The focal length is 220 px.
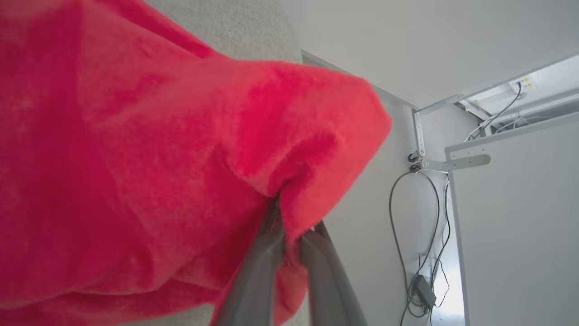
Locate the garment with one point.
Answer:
[158,159]

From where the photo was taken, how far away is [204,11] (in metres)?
0.205

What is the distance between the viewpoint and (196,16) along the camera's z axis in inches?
7.79
